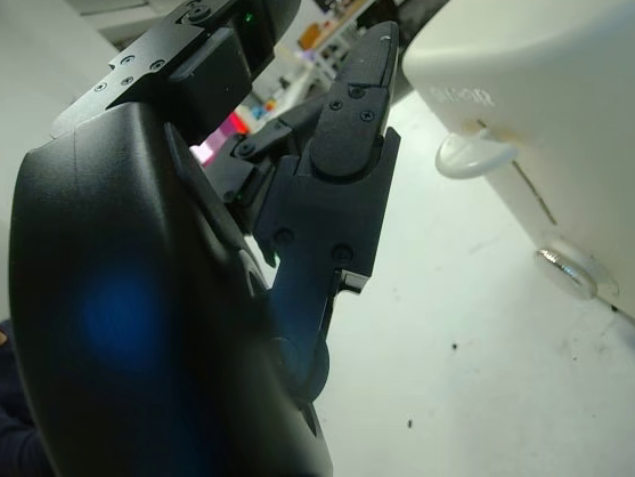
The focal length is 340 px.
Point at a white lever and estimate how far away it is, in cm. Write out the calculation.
Position in the image: (473, 156)
Edges: (436, 159), (516, 148)
Apparent size = sqrt((516 - 436)^2 + (159 - 148)^2) = 81 px
Actual size ≈ 3.3 cm
Depth = focal length * actual size / apparent size = 340 * 3.3 / 81 = 13.9 cm
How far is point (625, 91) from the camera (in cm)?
8.8
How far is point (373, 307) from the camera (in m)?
0.32
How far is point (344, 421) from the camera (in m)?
0.26
